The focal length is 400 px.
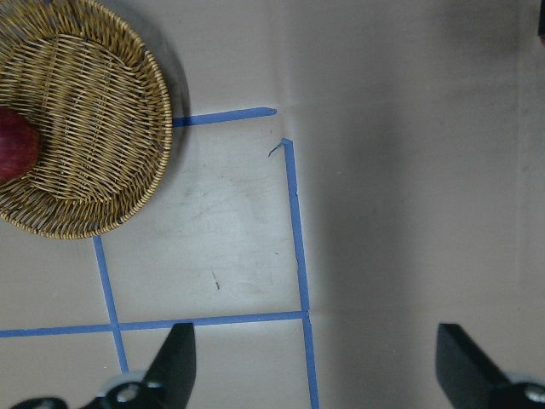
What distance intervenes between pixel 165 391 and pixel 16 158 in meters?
0.383

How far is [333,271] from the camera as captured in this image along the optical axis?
0.453 meters

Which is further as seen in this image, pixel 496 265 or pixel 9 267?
pixel 9 267

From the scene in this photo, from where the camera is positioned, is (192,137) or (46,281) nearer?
(192,137)

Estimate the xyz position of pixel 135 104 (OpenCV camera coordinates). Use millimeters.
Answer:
(-153, -106, 423)

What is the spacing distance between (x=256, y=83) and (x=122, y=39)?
0.454ft

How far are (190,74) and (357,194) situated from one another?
0.715ft

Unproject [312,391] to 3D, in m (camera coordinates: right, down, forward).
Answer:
(0.041, 0.231, 0.490)

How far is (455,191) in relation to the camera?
1.383 feet

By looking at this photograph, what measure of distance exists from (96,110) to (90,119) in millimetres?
13

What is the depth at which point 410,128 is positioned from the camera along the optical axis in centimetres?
41.1

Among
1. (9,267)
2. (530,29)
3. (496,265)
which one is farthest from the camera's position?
(9,267)

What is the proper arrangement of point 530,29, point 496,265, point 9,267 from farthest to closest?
point 9,267 → point 496,265 → point 530,29

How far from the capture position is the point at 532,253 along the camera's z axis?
43.0cm

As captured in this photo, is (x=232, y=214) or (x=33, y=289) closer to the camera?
(x=232, y=214)

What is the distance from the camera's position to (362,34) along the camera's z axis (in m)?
0.394

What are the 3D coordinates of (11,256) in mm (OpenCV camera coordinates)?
(-327, 65, 483)

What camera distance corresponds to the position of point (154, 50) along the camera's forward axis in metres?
0.414

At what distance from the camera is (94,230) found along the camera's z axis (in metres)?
0.420

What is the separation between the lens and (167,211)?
45.3 centimetres

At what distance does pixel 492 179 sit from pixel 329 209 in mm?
173

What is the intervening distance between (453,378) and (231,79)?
1.185 feet

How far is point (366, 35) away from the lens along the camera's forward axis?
39.4cm
